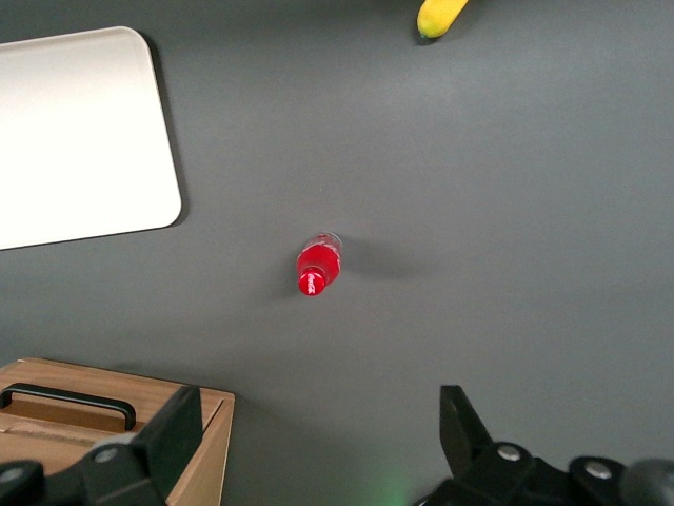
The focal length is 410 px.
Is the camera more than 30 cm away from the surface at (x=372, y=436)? Yes
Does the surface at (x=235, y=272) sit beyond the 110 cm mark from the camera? No
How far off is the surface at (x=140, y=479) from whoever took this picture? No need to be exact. 8 cm
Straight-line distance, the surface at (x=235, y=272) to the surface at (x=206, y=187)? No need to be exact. 13 cm
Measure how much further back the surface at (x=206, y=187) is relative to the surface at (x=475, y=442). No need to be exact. 47 cm
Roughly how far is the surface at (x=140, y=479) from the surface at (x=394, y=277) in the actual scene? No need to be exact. 53 cm
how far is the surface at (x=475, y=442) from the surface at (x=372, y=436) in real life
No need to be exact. 59 cm
